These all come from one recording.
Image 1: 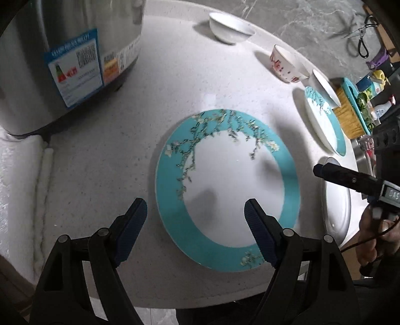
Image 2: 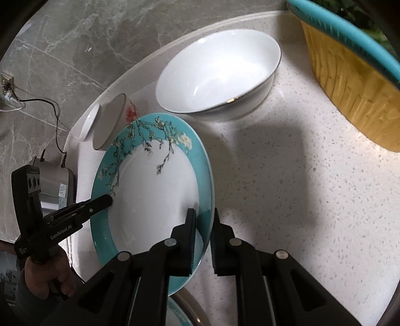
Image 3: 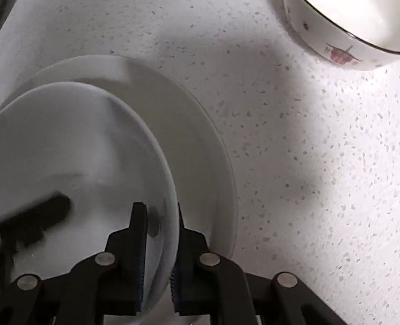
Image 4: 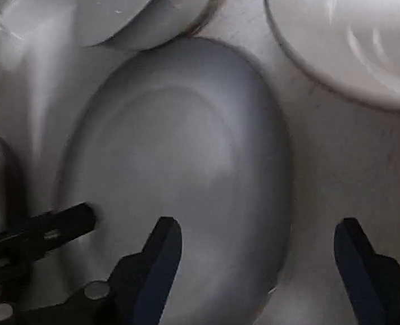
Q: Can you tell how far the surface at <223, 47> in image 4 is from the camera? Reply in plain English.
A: About 20.7 cm.
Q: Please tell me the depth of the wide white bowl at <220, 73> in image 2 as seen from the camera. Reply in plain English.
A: Looks like 19.5 cm.
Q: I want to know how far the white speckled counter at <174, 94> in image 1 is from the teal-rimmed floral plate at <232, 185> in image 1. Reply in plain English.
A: About 15.7 cm.
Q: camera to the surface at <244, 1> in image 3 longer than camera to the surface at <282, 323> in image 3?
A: Yep.
